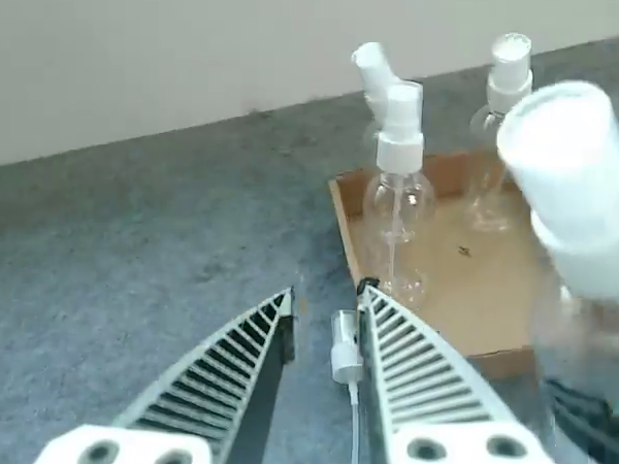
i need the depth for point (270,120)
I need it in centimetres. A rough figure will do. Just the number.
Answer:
48
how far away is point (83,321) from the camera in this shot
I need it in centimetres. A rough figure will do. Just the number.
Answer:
34
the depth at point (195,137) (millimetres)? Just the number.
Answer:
477
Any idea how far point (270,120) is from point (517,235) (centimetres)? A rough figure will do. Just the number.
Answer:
26
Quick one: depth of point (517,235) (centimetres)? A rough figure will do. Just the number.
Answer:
33
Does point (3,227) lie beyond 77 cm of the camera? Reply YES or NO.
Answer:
NO
